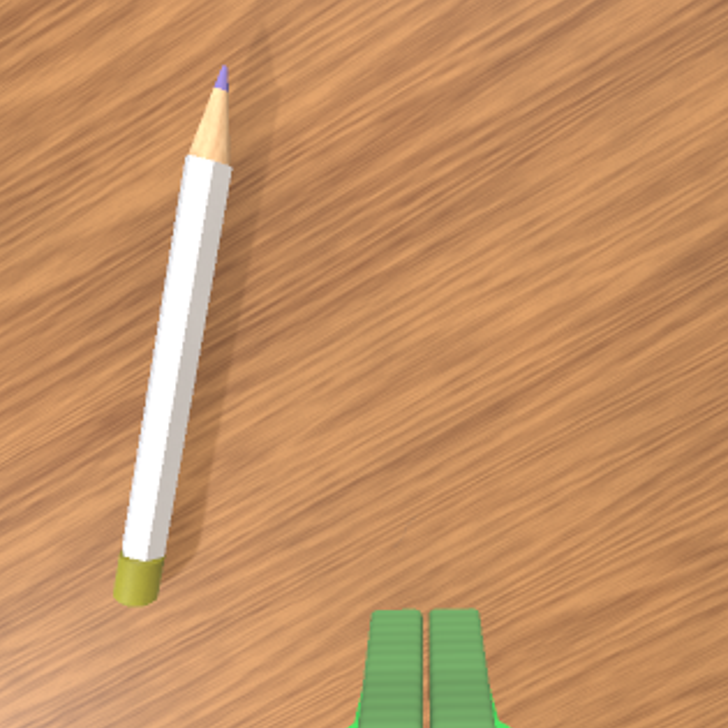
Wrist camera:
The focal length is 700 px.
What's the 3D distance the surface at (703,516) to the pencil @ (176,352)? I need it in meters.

0.134 m

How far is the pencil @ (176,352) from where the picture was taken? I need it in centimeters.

16.8 cm

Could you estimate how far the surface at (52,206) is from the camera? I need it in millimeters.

178 mm

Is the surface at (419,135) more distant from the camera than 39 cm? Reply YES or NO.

NO

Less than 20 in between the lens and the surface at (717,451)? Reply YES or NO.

YES

